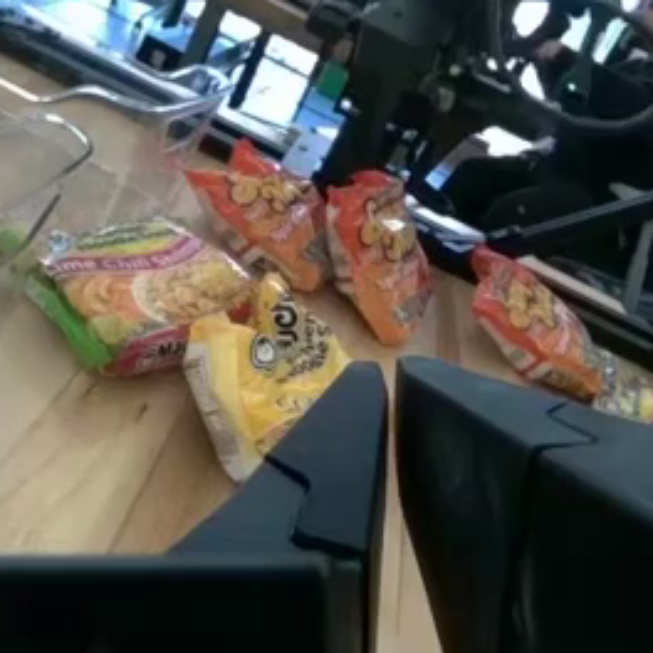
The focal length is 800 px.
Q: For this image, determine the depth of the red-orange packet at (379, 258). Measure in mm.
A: It's roughly 584 mm from the lens.
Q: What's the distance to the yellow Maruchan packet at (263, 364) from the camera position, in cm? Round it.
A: Somewhere near 36 cm.
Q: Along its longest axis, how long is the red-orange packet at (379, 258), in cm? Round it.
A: Looks like 12 cm.
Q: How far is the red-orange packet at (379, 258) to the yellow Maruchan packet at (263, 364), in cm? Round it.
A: Straight line: 24 cm.
